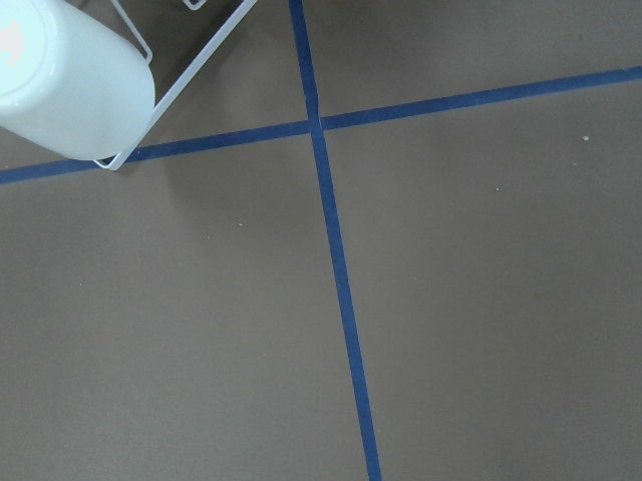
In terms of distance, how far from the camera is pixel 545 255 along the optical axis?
1.160 feet

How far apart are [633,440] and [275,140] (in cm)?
36.0

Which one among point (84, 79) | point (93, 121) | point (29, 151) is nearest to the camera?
point (84, 79)

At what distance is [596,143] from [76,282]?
1.327ft

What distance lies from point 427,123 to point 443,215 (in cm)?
7.0

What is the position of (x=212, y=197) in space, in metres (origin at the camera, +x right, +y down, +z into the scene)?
(-0.082, -0.034, 0.349)

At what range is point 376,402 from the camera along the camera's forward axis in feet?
1.171

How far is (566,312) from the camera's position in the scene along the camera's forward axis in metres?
0.356

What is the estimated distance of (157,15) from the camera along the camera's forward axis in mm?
342

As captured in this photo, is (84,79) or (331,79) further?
(331,79)

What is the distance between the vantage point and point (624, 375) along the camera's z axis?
0.358 m

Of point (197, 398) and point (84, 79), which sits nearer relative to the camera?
point (84, 79)

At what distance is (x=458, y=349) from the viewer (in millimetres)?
356

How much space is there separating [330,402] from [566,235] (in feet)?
0.719

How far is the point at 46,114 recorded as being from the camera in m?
0.200

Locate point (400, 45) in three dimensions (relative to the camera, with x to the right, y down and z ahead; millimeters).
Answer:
(59, -147, 346)

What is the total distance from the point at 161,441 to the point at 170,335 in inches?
3.25

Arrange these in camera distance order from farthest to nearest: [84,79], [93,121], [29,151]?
[29,151] > [93,121] > [84,79]

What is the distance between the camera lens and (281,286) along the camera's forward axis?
353mm

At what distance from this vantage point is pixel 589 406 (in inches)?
14.12

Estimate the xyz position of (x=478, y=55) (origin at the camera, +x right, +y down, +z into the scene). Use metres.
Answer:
(0.117, -0.140, 0.347)

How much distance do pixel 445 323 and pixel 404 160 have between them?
127mm

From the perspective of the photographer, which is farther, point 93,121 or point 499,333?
point 499,333
